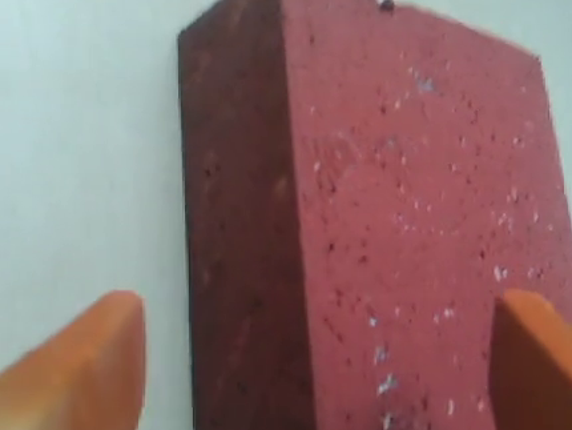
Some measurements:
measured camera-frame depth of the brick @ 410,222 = 160 millimetres
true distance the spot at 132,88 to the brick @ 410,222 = 84 millimetres
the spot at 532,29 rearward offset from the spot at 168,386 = 158 millimetres
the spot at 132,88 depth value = 181 millimetres
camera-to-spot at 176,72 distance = 190 millimetres
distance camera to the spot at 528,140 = 201 millimetres
